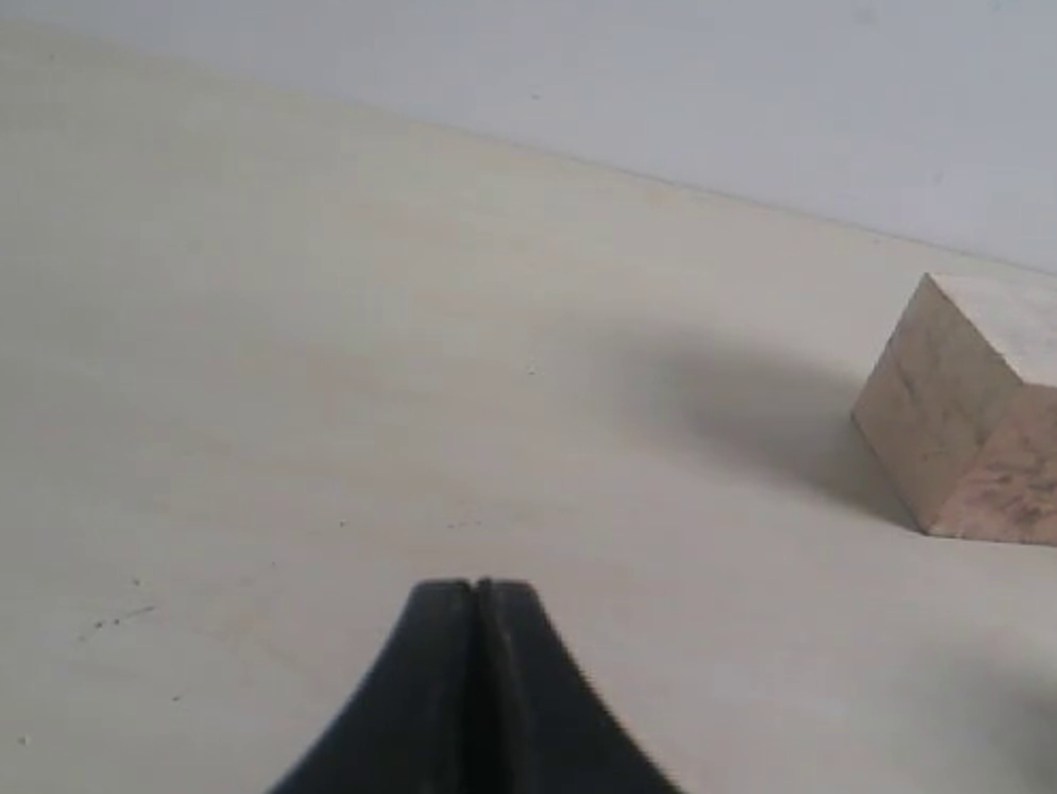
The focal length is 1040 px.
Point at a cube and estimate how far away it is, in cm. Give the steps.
Location: (1009, 416)
Endpoints: (995, 539), (1018, 283)
Span in the image = √((1018 - 995)² + (539 - 283)²) = 257 px
Physical span ≈ 10.3 cm
Depth = focal length × physical span / span in the image = 1040 × 10.3 / 257 = 41.7 cm
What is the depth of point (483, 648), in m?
0.098
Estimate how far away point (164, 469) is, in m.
0.376
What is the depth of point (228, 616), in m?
0.328
